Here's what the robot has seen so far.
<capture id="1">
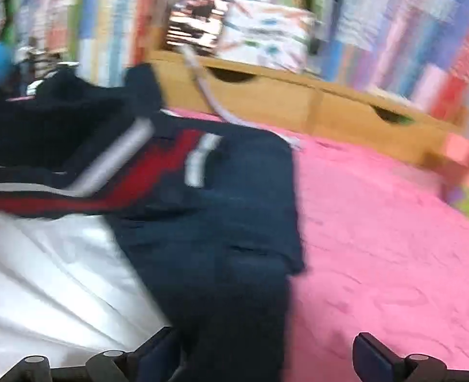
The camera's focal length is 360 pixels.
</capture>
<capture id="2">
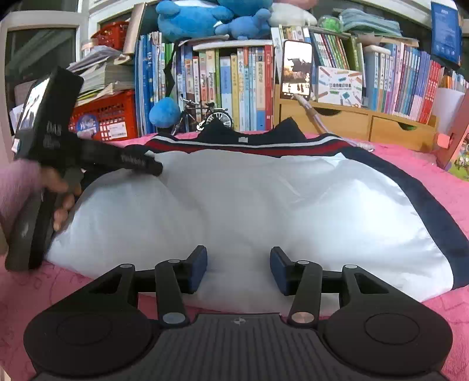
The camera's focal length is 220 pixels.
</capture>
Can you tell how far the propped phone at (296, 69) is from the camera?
approx. 457 millimeters
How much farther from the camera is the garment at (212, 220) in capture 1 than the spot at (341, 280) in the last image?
148 millimeters
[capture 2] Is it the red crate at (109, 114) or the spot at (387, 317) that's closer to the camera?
the spot at (387, 317)
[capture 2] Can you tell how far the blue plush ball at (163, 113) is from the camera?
approx. 457 millimeters
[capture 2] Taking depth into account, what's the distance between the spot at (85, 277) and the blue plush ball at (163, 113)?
approx. 418 millimeters
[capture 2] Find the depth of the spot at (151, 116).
approx. 465 millimeters
